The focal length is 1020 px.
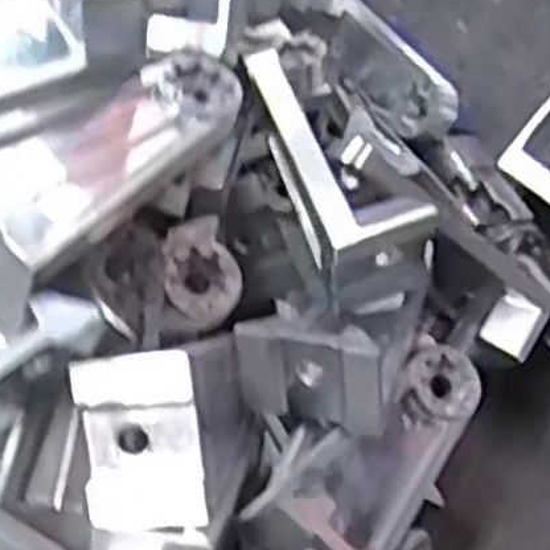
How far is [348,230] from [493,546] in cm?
13.3

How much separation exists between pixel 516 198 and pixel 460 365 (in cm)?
10.7

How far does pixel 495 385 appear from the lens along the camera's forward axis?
38.4 cm

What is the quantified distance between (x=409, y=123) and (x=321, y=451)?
6.72 inches

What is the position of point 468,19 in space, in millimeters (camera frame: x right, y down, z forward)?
(91, -121, 533)

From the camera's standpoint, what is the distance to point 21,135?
10.17 inches

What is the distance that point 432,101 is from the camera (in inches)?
16.77

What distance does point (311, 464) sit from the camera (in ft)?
0.994

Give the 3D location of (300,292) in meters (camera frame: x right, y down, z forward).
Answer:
(0.009, 0.007, 0.367)

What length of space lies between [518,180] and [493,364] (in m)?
0.089

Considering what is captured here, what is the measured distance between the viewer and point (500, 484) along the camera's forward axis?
0.379m

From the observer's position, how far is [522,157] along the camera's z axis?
0.423 metres

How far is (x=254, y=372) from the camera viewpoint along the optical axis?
0.309 metres

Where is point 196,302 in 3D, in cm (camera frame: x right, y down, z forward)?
(-2.3, 0.8, 29.8)

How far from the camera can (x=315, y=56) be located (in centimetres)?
38.5

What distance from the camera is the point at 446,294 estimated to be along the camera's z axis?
402mm
